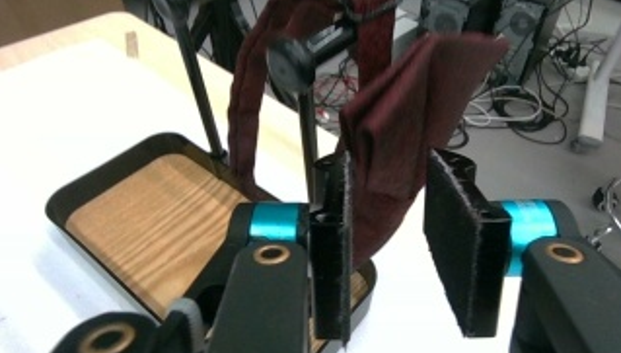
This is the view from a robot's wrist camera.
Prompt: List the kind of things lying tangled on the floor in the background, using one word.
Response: Cables

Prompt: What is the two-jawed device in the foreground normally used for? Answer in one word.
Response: Gripping

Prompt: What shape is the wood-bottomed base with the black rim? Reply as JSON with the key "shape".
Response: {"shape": "rounded rectangle"}

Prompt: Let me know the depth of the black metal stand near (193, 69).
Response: Approx. 246 mm

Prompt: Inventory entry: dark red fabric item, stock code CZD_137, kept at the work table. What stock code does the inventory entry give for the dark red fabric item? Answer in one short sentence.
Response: The stock code is CZD_137.

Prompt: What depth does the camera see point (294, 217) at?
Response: Approx. 78 mm

